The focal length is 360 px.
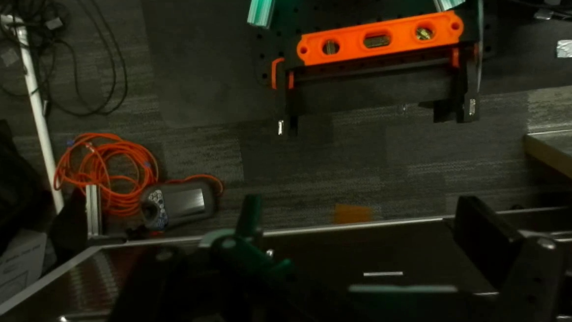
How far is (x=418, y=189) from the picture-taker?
1.309 meters

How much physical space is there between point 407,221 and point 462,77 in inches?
32.60

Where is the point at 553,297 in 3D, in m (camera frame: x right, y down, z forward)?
(0.063, 0.032, 0.084)

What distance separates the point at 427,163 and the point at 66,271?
1.247 m

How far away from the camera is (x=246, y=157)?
1.386 meters

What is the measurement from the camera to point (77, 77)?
1.456 meters

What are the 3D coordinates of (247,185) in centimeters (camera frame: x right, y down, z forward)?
(-15.0, 9.5, 140.5)

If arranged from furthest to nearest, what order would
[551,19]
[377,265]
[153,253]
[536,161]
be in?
[536,161], [377,265], [551,19], [153,253]

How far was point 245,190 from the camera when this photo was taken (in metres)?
1.411

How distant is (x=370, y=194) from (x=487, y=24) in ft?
3.117

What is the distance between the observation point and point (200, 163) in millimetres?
1418

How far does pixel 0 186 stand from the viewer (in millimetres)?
1444

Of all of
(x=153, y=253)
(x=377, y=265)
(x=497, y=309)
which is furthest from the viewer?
(x=377, y=265)

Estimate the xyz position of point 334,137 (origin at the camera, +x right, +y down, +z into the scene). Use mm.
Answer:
(177, -85, 1317)

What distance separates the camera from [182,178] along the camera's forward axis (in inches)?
56.70

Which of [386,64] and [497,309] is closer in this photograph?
[497,309]

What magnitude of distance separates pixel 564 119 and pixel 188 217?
53.20 inches

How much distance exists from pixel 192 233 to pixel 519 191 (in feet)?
4.044

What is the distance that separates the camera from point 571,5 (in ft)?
1.396

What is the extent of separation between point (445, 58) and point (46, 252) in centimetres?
174.9

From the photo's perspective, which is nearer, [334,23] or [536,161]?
[334,23]

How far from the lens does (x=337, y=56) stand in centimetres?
43.1
